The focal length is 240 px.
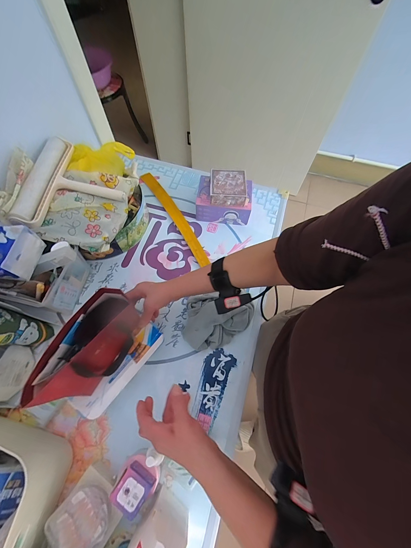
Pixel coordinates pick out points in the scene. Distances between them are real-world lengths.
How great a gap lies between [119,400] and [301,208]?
1.366 meters

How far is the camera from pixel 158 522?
1.047 ft

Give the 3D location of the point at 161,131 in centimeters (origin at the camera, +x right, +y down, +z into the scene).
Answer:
(-26.6, -86.6, 143.6)

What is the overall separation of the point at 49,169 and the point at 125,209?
0.183 metres

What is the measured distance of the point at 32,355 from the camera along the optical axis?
1.614 feet

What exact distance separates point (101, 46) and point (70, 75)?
999mm

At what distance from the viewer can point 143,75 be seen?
120.8 cm

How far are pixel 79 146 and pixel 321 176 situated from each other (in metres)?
1.348

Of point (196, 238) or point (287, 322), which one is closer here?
point (287, 322)

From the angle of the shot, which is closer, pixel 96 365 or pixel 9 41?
pixel 96 365

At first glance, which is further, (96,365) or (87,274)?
(87,274)

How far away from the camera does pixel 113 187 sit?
571 millimetres

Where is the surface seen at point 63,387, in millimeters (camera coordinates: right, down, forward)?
(-211, 169, 350)

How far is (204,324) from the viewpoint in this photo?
1.622ft

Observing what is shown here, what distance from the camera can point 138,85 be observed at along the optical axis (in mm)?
1285

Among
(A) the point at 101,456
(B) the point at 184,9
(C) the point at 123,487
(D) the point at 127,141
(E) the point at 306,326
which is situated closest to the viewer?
(E) the point at 306,326

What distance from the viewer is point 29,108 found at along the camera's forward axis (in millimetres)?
651

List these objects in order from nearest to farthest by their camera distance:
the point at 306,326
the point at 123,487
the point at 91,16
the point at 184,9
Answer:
the point at 306,326, the point at 123,487, the point at 184,9, the point at 91,16

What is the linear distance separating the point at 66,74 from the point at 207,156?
1.027 metres

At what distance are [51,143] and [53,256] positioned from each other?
0.951 feet

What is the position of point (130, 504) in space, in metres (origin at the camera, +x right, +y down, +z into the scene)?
(-0.109, 0.337, 0.344)

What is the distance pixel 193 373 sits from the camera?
1.642ft

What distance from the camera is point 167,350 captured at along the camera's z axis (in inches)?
20.30
